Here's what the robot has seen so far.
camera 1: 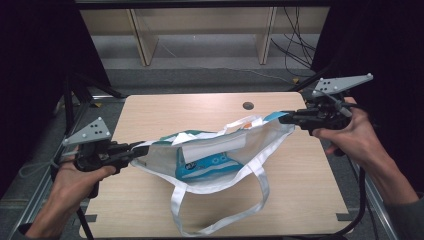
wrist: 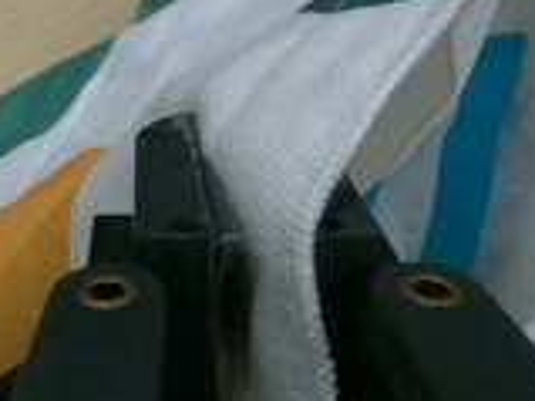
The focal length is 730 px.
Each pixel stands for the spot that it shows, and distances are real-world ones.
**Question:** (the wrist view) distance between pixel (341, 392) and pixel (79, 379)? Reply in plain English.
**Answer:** About 1.3 inches apart.

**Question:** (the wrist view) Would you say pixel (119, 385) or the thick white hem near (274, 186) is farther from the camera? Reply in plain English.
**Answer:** The thick white hem near (274, 186).

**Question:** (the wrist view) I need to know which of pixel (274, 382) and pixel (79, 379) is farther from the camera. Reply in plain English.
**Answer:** Pixel (274, 382) is further.

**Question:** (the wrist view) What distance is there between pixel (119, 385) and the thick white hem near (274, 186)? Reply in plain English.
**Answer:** Just about 1.4 inches.

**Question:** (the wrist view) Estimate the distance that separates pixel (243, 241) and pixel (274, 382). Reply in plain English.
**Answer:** The distance is about 0.7 inches.

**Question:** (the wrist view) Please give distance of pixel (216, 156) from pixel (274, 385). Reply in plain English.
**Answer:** approx 1.3 inches

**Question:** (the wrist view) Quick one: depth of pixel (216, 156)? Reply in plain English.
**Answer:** The camera is 4.1 inches from pixel (216, 156).

